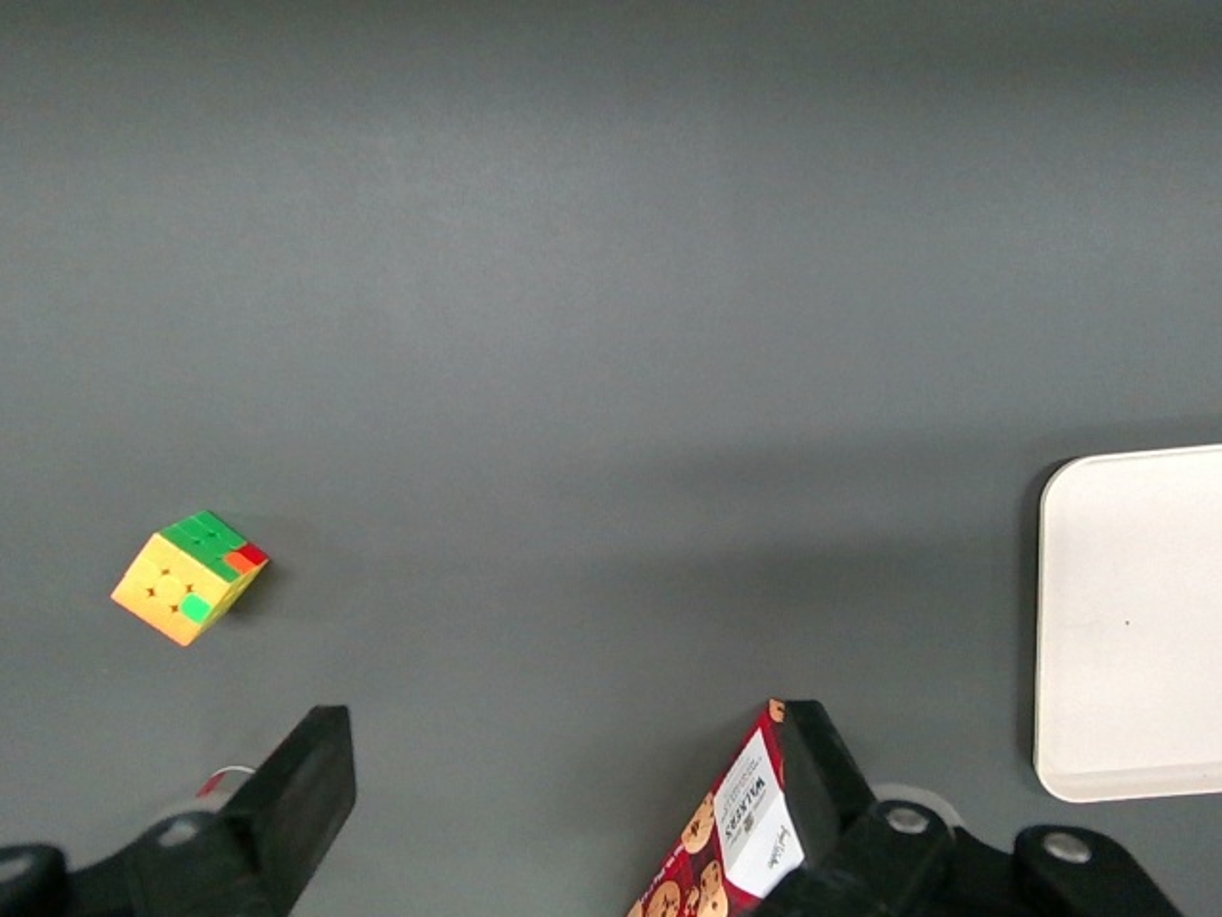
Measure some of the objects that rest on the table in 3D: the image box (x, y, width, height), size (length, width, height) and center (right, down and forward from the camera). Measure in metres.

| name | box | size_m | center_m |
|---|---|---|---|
| colorful puzzle cube | [111, 512, 158, 134] | [0.063, 0.059, 0.073] | [-0.269, 0.075, 0.489] |

